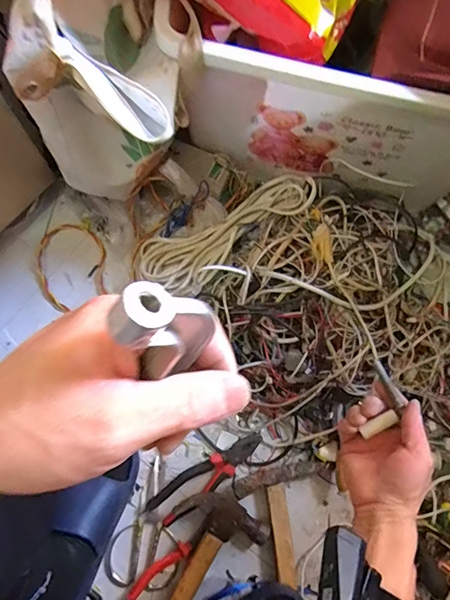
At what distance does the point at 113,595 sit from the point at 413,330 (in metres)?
0.616

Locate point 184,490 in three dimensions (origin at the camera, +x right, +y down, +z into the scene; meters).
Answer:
(-0.063, 0.294, 0.654)

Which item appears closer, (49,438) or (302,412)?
(49,438)

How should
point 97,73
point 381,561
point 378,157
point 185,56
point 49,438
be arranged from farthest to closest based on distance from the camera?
point 378,157 > point 185,56 > point 97,73 > point 381,561 > point 49,438

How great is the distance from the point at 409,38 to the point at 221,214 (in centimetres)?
35.1

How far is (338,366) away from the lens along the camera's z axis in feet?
2.147

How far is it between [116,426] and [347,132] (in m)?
0.554

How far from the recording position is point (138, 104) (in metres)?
0.493

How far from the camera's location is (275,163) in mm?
686

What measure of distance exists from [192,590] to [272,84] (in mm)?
692

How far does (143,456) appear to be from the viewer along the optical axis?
0.663 metres

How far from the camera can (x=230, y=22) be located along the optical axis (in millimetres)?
502

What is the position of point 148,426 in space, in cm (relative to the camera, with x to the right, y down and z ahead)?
(-3.1, 5.1, 16.9)

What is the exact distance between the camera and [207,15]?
1.624 ft

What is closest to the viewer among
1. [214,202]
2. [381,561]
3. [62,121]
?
[381,561]

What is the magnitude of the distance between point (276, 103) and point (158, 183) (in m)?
0.257

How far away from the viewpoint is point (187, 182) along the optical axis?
668mm

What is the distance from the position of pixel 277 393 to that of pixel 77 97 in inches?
19.77

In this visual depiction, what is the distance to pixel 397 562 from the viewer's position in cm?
39.1

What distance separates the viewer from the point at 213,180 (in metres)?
0.696

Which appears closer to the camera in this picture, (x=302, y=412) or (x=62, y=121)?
(x=62, y=121)

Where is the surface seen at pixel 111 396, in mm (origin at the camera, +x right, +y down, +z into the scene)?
(-45, 38, 167)

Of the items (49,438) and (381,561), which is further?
(381,561)
